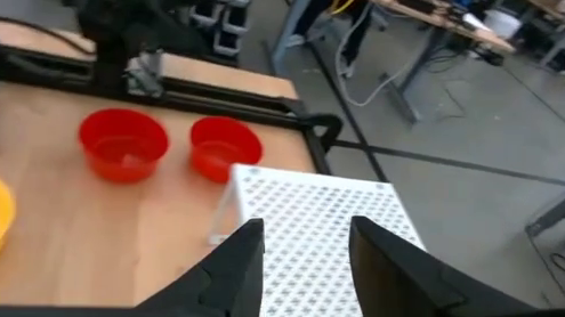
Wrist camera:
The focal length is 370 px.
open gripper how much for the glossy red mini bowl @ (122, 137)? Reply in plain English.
Roughly 0.11 meters.

